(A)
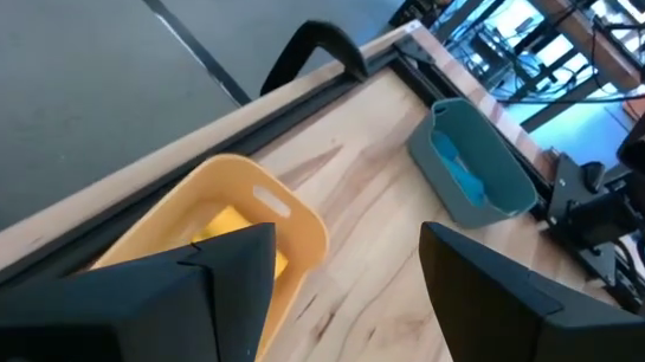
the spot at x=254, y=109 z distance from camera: 0.367 m
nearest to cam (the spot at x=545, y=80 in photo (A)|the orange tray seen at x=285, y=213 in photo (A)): The orange tray seen at x=285, y=213 in photo (A)
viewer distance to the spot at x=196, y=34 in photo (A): 1.555 m
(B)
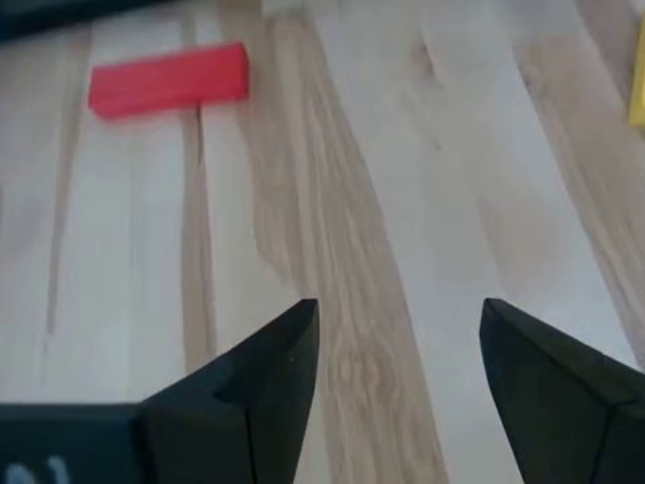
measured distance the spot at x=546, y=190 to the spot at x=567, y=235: 0.025 m
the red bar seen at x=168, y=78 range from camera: 0.258 m
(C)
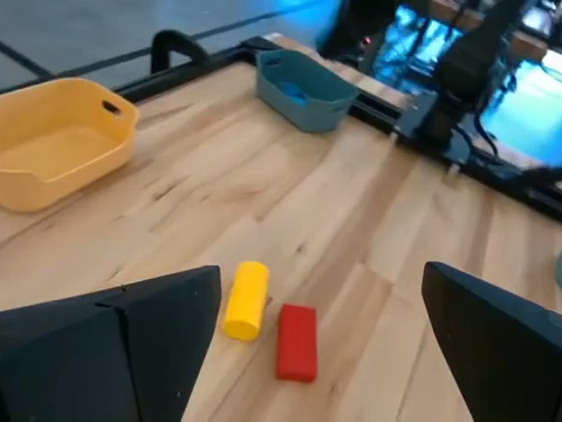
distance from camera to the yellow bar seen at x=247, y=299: 0.310 m
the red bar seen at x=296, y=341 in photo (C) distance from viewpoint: 0.306 m
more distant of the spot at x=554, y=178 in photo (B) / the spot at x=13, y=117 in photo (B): The spot at x=13, y=117 in photo (B)
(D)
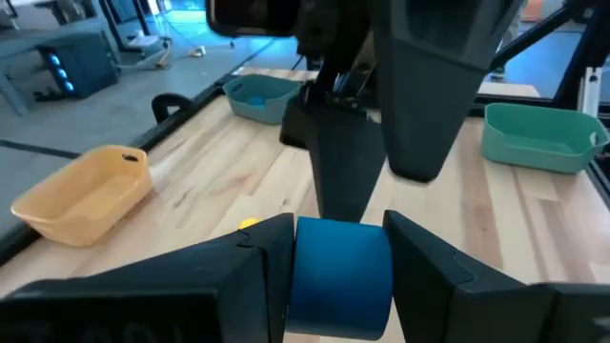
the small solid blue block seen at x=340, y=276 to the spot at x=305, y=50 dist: 0.111 m
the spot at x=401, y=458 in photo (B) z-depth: 0.176 m
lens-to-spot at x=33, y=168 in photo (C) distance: 0.382 m
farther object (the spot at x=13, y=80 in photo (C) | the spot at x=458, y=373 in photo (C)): The spot at x=13, y=80 in photo (C)
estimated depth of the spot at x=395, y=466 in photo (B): 0.175 m
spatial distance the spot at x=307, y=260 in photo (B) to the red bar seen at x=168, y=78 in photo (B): 0.137 m
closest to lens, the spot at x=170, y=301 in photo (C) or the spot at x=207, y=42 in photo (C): The spot at x=170, y=301 in photo (C)
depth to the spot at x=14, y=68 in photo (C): 1.937 m
